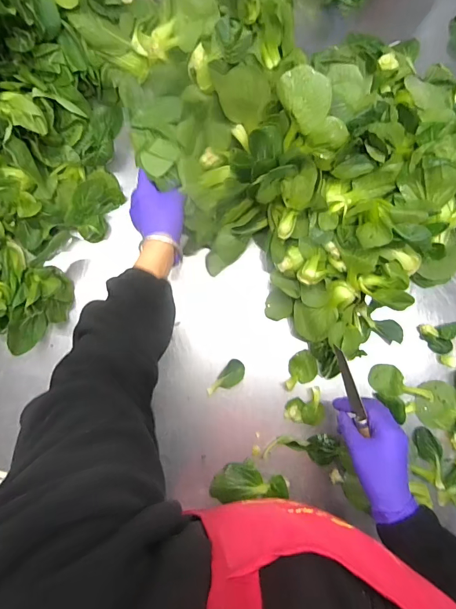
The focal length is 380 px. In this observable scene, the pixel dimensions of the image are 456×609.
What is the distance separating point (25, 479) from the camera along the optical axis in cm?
24.6

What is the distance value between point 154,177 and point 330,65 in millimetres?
268

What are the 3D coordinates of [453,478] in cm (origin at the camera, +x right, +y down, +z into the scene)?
(35.6, 27.5, 58.7)

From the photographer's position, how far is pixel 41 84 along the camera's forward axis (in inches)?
22.49

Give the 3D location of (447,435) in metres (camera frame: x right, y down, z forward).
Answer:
(0.353, 0.211, 0.600)

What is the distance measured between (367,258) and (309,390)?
0.737 feet

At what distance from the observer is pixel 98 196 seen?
0.593m

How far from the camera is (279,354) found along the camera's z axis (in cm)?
61.4

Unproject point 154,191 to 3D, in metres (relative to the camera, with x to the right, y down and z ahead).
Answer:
(-0.105, -0.161, 0.553)

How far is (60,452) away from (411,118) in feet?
1.731

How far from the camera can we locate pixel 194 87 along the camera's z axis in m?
0.562

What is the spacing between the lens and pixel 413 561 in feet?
1.345

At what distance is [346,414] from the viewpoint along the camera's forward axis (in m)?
0.512

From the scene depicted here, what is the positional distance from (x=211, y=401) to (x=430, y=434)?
0.353 metres

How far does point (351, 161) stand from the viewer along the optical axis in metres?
0.487

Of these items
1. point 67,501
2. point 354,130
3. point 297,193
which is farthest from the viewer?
point 297,193

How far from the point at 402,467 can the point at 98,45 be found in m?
0.729

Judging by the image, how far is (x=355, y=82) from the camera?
0.465m

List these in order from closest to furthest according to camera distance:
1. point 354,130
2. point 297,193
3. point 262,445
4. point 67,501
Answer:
point 67,501
point 354,130
point 297,193
point 262,445

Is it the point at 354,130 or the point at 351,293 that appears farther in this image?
the point at 351,293

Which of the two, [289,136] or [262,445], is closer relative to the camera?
[289,136]

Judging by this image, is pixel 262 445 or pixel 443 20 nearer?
pixel 262 445

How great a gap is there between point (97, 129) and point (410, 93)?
459 millimetres
